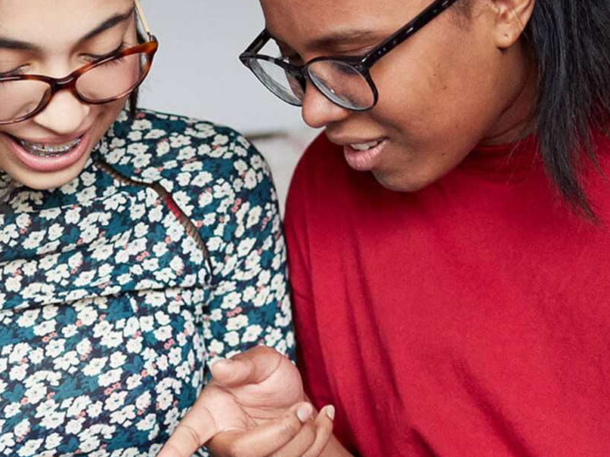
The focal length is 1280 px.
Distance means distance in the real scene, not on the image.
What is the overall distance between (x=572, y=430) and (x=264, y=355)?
0.99ft

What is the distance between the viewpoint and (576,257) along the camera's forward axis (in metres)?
1.29

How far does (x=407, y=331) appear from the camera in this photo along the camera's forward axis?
134 cm

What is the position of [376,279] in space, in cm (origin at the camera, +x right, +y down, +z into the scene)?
(7, 5, 137)

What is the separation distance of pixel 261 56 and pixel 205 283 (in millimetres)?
256

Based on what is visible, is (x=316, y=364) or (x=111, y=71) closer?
(x=111, y=71)

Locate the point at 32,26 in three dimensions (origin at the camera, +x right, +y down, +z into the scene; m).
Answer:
(-0.24, -0.18, 1.12)

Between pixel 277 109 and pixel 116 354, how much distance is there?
5.08 ft

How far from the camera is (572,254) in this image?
1291 mm

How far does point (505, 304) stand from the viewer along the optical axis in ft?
4.29

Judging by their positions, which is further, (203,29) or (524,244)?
(203,29)

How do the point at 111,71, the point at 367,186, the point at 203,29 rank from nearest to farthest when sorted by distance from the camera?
the point at 111,71, the point at 367,186, the point at 203,29

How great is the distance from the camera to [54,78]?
3.74 ft

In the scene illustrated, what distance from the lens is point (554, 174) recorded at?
1.26m

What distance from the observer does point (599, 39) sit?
1.26 metres

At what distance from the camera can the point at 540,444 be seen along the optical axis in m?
1.26

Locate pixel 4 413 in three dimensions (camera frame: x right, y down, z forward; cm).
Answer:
(-29, 18, 124)

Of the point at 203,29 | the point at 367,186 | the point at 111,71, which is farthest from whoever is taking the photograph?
the point at 203,29

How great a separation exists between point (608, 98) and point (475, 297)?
236mm

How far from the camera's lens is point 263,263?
1407 millimetres

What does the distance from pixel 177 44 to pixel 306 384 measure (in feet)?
4.69

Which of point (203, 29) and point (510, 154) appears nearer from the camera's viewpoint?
point (510, 154)

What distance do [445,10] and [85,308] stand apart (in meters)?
0.47
